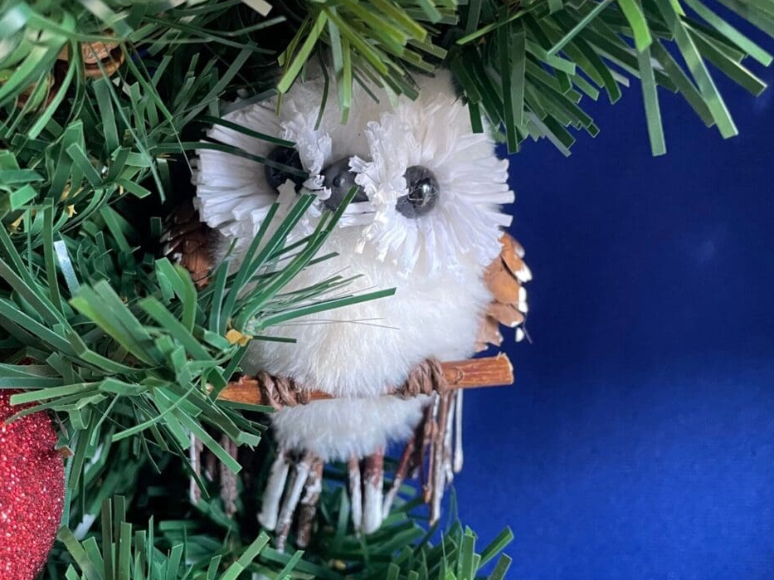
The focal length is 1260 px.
The photo places the white owl ornament seen at x=379, y=246 at a depth of 10.7 inches.
The real-world width of the twig perch is close to 0.2 inches.
Edge to edge, the white owl ornament seen at x=379, y=246 spans 2.7 inches.
Measured along its longest side, the twig perch is about 2.6 inches.
